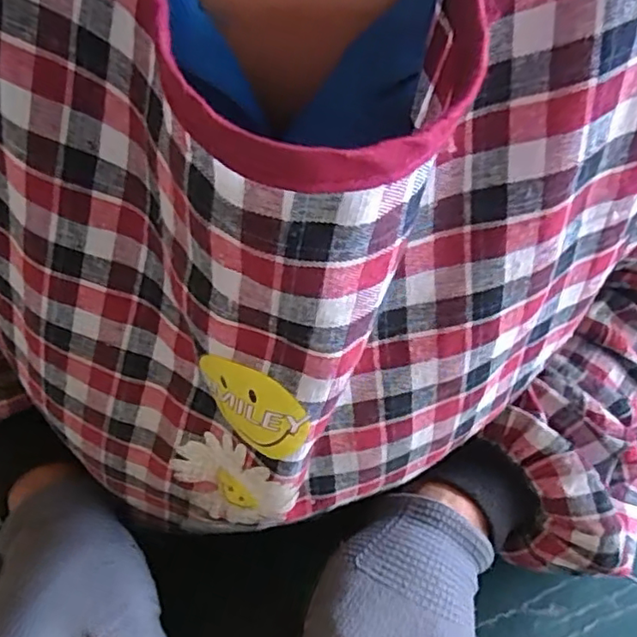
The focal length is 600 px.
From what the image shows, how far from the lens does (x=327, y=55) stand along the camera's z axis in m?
0.160

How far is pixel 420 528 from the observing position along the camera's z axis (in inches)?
8.97

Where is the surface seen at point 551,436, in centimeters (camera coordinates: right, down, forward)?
(8.9, 4.8, 25.0)

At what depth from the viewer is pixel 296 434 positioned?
171 millimetres

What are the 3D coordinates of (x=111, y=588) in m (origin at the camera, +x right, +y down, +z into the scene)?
(-0.081, 0.105, 0.213)

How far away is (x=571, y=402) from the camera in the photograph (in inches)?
11.09

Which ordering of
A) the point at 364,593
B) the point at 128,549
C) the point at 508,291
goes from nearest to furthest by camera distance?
the point at 508,291, the point at 364,593, the point at 128,549

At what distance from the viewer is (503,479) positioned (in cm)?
25.3

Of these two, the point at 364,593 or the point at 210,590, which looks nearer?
the point at 364,593

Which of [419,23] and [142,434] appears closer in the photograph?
[419,23]

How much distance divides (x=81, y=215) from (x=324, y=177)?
9.0cm

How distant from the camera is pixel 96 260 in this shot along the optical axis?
0.175m

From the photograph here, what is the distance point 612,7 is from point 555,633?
25.9cm

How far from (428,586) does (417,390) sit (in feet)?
0.244

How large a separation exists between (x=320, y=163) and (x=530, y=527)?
212 millimetres

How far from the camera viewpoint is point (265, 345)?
154 mm

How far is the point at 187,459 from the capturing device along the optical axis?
0.676 feet

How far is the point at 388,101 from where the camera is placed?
0.155m

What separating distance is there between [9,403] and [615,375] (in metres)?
0.287

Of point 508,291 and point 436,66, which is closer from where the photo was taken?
point 436,66

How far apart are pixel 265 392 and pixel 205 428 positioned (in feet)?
0.154

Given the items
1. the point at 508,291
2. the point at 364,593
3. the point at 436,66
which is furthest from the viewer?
the point at 364,593

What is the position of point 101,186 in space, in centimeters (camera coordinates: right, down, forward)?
(-6.2, -3.7, 16.4)
